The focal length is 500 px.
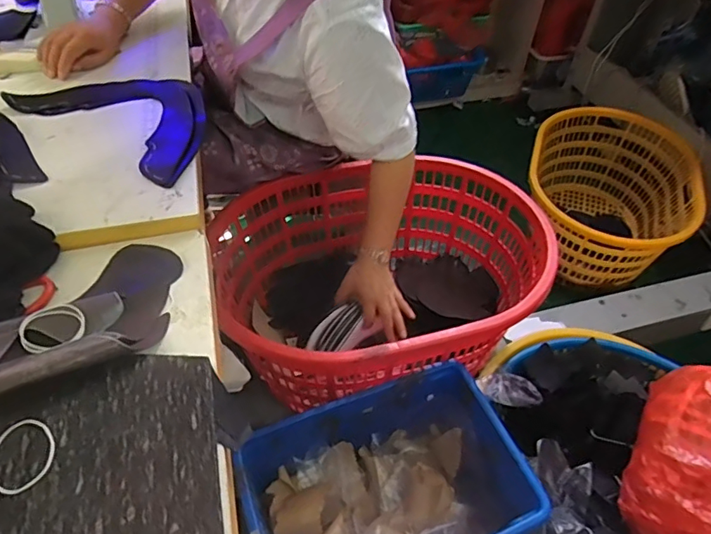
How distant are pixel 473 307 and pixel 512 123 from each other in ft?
4.387

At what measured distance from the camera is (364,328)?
883 mm

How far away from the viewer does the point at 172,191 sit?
625 mm

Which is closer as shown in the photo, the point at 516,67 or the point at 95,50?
the point at 95,50

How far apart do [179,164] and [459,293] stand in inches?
27.13

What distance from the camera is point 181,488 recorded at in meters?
0.399

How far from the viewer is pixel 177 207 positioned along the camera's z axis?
604 mm

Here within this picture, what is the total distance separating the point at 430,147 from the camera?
2.153 meters

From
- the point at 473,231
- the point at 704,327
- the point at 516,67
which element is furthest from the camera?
the point at 516,67

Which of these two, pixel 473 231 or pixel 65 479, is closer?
pixel 65 479

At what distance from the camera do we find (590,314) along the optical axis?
120.1 cm

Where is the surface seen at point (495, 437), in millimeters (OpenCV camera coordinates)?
(213, 259, 757)

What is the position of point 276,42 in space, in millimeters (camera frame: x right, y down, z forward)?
(-119, -339, 755)

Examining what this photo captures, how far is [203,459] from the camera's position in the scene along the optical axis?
0.415m

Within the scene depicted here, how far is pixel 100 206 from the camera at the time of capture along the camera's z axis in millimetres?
604

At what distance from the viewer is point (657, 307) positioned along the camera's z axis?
1.179m

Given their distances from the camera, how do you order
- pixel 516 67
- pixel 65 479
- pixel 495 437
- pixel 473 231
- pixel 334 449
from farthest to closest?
1. pixel 516 67
2. pixel 473 231
3. pixel 334 449
4. pixel 495 437
5. pixel 65 479

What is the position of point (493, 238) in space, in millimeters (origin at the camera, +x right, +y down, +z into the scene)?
(297, -62, 1076)

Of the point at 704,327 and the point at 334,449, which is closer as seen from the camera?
the point at 334,449

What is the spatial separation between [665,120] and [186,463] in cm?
181.9

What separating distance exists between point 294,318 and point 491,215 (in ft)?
1.610

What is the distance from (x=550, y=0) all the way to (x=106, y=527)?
211.8 cm
